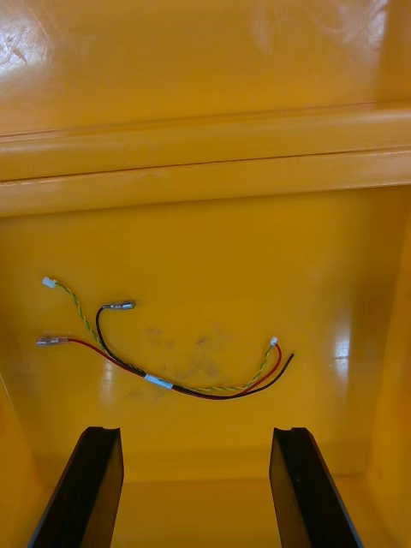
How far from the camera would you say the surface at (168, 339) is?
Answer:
24.9 cm
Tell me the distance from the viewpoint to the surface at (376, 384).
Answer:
26.5 cm
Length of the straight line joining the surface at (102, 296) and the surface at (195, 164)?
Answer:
13.2 cm
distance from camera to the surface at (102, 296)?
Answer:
23.6 cm
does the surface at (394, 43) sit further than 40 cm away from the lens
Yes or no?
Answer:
no
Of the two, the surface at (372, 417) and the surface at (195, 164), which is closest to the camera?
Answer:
the surface at (195, 164)
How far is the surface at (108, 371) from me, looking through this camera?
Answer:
26.0 cm
